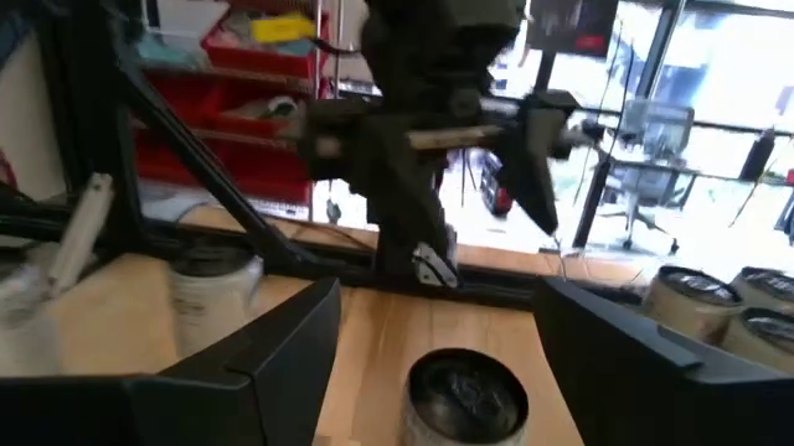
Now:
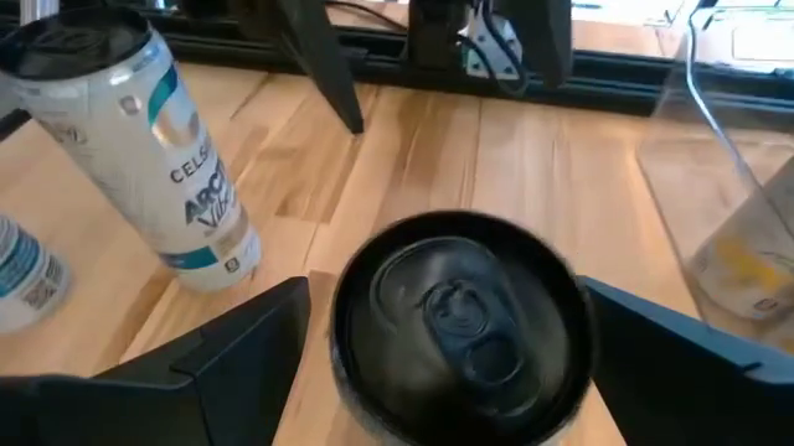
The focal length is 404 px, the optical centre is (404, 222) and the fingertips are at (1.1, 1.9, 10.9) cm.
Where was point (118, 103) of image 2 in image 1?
[230, 294]
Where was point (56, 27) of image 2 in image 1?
[202, 246]
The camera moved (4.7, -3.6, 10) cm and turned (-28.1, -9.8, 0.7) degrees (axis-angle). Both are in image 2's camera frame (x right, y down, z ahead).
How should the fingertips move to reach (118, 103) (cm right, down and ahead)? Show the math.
In image 1: (230, 294)
Lens distortion: small
Without the rotation = (230, 294) rotated by (28.1, 9.8, -0.7) degrees = (303, 94)
Shift in x = 303 - 118 = 185 px
Pixels from centre = 303 - 404 = -101 px
Depth = (focal length × move right - pixels from centre × move ahead) / shift = (404 × 4.7 - (-101) × 10) / 185 = (1898.8 - (-1010)) / 185 = 2908.8 / 185 = 15.7 cm
Right of the camera ≈ -11.3 cm
Down from the camera ≈ -4.7 cm
Offset = (right, down, depth) - fingertips = (-11.3, -4.7, 15.7) - (1.1, 1.9, 10.9) = (-12.4, -6.6, 4.8) cm
Between the fingers? no
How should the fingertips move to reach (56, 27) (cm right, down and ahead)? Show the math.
In image 1: (202, 246)
Lens distortion: small
Without the rotation = (202, 246) rotated by (28.1, 9.8, -0.7) degrees = (268, 44)
Shift in x = 268 - 56 = 212 px
Pixels from centre = 268 - 404 = -136 px
Depth = (focal length × move right - pixels from centre × move ahead) / shift = (404 × 4.7 - (-136) × 10) / 212 = (1898.8 - (-1360)) / 212 = 3258.8 / 212 = 15.4 cm
Right of the camera ≈ -13.4 cm
Down from the camera ≈ -7.5 cm
Offset = (right, down, depth) - fingertips = (-13.4, -7.5, 15.4) - (1.1, 1.9, 10.9) = (-14.5, -9.4, 4.5) cm
Between the fingers? no
